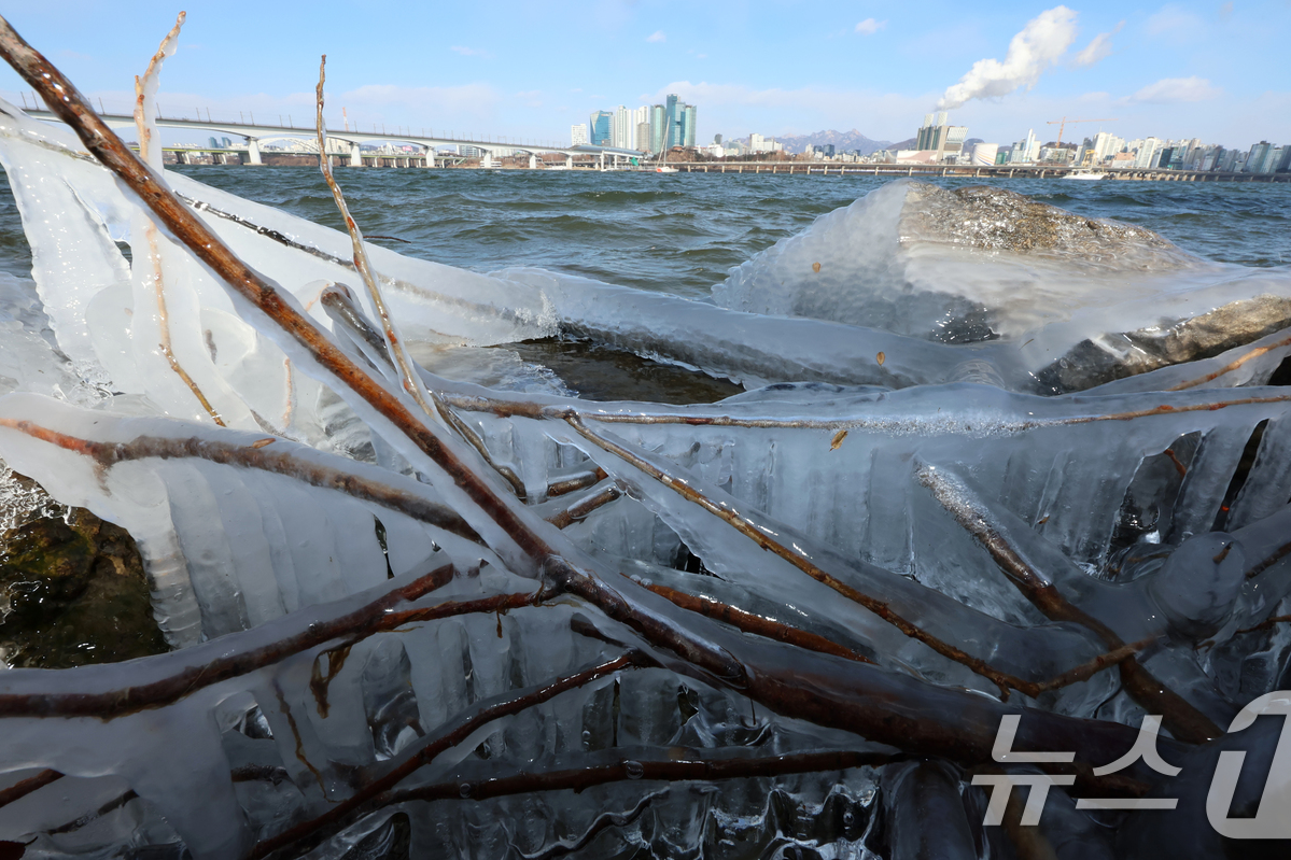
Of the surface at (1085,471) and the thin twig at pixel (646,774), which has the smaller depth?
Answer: Going with the thin twig at pixel (646,774).
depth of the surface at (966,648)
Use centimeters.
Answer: Maybe 38.9 centimeters.
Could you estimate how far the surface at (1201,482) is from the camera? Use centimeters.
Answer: I'd estimate 55.6 centimeters.
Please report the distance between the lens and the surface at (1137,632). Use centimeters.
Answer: It's 41.7 centimeters away.
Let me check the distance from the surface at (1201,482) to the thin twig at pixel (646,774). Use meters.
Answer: Roughly 0.480 meters in a straight line.
